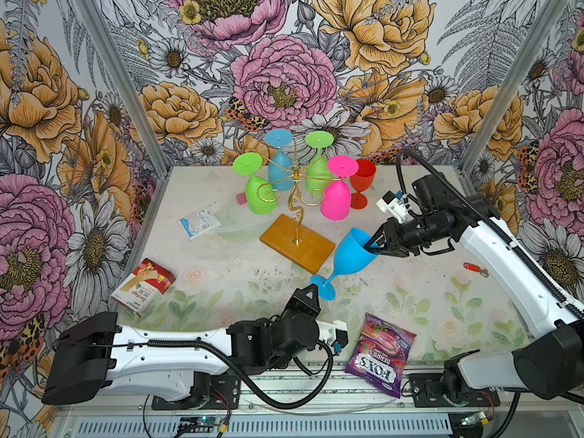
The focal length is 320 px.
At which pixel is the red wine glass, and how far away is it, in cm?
(363, 180), 104.2 cm
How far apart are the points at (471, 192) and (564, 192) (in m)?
0.417
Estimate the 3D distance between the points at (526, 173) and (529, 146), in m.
0.080
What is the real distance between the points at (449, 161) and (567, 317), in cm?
95.1
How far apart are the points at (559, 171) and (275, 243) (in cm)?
81.2
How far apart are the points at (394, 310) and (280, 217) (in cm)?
45.3
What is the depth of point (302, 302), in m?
0.646
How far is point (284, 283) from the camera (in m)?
0.937
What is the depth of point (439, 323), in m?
0.868
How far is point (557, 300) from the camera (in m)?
0.433
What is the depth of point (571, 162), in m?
0.800
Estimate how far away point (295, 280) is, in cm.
94.3
